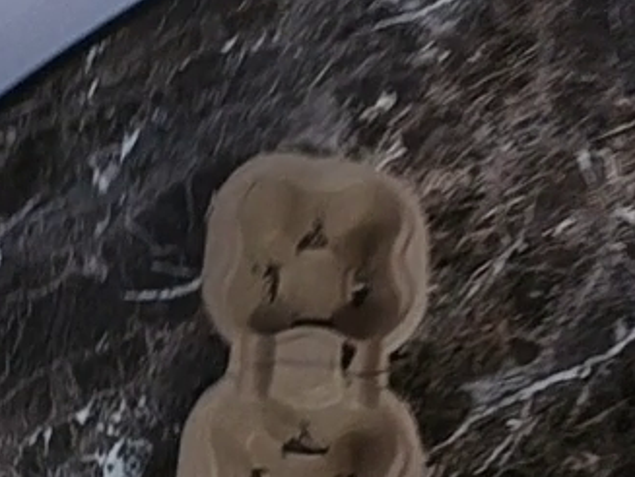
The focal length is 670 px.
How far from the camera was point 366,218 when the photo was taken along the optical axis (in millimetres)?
344

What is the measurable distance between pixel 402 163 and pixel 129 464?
22.5 centimetres

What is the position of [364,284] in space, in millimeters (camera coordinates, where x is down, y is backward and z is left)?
(24, -349, -24)

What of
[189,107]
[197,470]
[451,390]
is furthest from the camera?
[189,107]

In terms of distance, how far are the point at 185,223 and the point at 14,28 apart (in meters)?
0.194

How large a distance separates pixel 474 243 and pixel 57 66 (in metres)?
0.297

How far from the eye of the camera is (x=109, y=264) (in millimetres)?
360

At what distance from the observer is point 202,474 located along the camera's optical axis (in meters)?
0.270

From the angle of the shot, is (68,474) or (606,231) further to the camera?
(606,231)

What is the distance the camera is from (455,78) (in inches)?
16.32

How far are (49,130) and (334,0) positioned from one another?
21.1 cm

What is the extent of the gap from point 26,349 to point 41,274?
0.045m

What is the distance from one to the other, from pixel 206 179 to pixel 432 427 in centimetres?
18.8

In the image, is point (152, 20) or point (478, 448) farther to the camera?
point (152, 20)

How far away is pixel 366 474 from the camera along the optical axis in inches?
11.62

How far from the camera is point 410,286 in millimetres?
308

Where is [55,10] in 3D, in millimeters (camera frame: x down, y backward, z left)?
(-163, -425, 181)

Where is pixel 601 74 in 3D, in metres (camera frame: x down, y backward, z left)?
(-0.115, -0.420, -0.192)

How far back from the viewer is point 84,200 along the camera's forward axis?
1.240 ft

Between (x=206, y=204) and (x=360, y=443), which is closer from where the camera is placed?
(x=360, y=443)

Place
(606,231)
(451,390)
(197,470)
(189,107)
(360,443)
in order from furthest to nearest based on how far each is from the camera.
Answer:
(189,107) → (606,231) → (451,390) → (360,443) → (197,470)

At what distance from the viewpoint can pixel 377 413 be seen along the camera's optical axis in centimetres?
28.5

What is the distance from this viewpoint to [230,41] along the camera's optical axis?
1.409 ft
